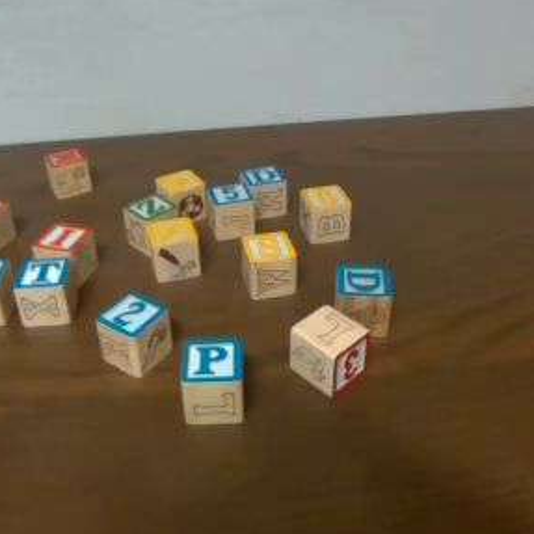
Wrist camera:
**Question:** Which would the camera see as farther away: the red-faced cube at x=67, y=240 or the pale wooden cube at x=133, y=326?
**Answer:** red-faced cube

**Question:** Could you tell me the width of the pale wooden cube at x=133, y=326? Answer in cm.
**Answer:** 4.4

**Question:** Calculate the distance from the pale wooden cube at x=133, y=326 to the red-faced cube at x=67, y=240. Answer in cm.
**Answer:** 10.2

